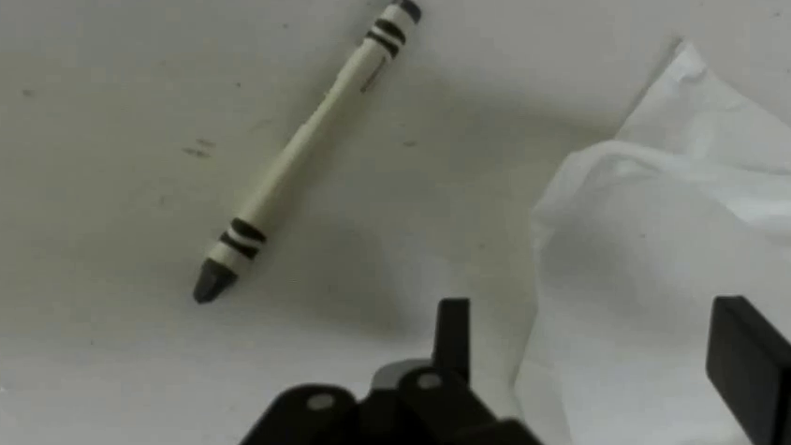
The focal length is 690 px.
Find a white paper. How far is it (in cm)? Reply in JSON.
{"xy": [651, 277], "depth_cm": 21.5}
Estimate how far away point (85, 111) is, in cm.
14.7
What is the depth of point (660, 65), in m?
0.215
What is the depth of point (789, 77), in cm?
24.1
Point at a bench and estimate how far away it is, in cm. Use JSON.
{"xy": [54, 212], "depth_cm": 14.5}
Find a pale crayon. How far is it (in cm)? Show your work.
Location: (303, 145)
Edges: (198, 302), (414, 2)
Size in the image = √((414 − 198)² + (302 − 2)²) = 370 px
True size ≈ 9.0 cm
Distance from the camera = focal length × true size / size in the image = 690 × 9.0 / 370 = 16.8 cm
